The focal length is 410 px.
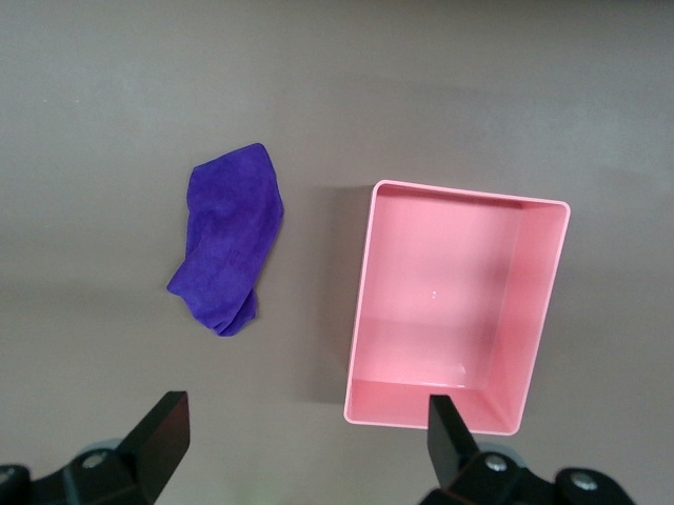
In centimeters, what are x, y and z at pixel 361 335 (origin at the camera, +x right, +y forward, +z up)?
(3.3, 61.8, -12.3)

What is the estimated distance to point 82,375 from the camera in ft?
2.039

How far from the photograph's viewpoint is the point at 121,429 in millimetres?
643

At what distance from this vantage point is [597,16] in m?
0.537

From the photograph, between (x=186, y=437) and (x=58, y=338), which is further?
(x=58, y=338)

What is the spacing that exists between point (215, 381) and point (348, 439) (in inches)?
9.13

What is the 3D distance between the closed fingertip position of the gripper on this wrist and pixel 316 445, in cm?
55.5

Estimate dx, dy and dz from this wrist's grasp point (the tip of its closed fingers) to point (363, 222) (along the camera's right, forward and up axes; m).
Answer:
(0.045, 0.421, 0.105)

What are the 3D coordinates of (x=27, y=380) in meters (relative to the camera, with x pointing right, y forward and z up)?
(-0.479, 0.621, -0.194)

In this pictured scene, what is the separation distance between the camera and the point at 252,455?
659 millimetres

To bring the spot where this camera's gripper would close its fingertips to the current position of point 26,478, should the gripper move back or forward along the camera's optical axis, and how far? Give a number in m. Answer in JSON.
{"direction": "back", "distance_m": 0.056}

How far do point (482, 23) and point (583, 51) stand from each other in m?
0.144

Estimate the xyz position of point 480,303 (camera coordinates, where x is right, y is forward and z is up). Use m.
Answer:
(0.212, 0.611, -0.074)

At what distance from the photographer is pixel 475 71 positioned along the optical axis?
1.795 ft

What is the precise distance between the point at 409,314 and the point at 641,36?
0.493 m

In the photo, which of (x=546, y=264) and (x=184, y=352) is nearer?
(x=546, y=264)

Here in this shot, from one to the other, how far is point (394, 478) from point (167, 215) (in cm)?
55.3

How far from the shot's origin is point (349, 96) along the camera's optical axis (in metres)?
0.549

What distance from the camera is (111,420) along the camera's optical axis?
63.9 centimetres

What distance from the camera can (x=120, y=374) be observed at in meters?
0.623

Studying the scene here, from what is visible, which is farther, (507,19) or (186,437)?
(507,19)

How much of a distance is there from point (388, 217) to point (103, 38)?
1.457 feet

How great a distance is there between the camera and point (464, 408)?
0.594 metres

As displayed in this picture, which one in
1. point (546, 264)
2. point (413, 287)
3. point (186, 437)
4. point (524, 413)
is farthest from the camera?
point (524, 413)

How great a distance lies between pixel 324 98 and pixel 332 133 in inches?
1.83

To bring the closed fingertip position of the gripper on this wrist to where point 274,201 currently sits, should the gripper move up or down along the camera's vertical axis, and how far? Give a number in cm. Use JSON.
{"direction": "up", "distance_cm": 13.4}

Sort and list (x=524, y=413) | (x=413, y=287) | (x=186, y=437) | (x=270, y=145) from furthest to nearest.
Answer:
(x=524, y=413), (x=413, y=287), (x=270, y=145), (x=186, y=437)
